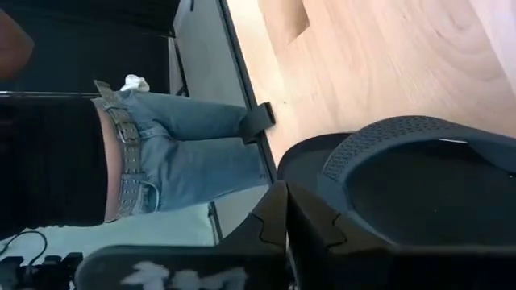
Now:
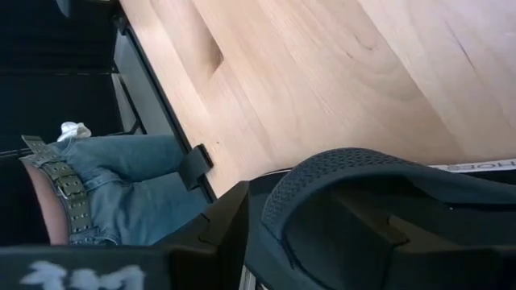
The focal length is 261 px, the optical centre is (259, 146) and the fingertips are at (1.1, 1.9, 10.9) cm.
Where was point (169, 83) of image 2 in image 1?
[248, 42]
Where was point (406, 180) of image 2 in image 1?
[468, 146]
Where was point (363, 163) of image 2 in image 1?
[431, 128]
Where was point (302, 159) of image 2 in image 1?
[367, 124]
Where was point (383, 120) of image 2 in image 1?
[457, 97]
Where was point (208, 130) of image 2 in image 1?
[277, 90]
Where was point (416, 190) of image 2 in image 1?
[477, 157]
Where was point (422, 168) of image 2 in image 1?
[489, 135]
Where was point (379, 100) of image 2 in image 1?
[458, 78]
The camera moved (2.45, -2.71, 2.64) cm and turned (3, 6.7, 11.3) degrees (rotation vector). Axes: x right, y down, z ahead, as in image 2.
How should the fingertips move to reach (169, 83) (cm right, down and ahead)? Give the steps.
In image 1: (248, 42)
Lens distortion: small
Without the rotation = (248, 42) rotated by (-3, -6.7, -11.3) degrees = (199, 63)
Disparity in x = 199 - 169 = 30 px
Pixels from centre = 199 - 259 = -60 px
Depth = (focal length * move right - pixels from centre * move ahead) / disparity = (261 * 2.45 - (-60) * 2.64) / 30 = (639.45 - (-158.4)) / 30 = 797.85 / 30 = 26.6 cm
Right of the camera = (x - centre x) * depth / focal length = (169 - 259) * 26.6 / 261 = -9.2 cm
Down from the camera = (y - centre y) * depth / focal length = (83 - 146) * 26.6 / 261 = -6.4 cm
Offset = (right, down, depth) - fingertips = (-9.2, -6.4, 26.6) - (1.1, 1.9, 10.9) = (-10.3, -8.3, 15.7) cm
Between the fingers? no
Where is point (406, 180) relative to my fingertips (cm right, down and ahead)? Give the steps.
In image 1: (468, 146)
Lens distortion: small
Without the rotation = (468, 146) rotated by (-3, -6.7, -11.3) degrees = (419, 124)
Disparity in y = 124 - 180 = -56 px
Pixels from centre = 124 - 146 = -22 px
Depth = (focal length * move down - pixels from centre * move ahead) / disparity = (261 * (-2.71) - (-22) * 2.64) / (-56) = (-707.31 - (-58.08)) / (-56) = -649.23 / (-56) = 11.6 cm
Right of the camera = (x - centre x) * depth / focal length = (406 - 259) * 11.6 / 261 = 6.5 cm
Down from the camera = (y - centre y) * depth / focal length = (180 - 146) * 11.6 / 261 = 1.5 cm
Offset = (right, down, depth) - fingertips = (6.5, 1.5, 11.6) - (1.1, 1.9, 10.9) = (5.4, -0.4, 0.7) cm
Between the fingers? no
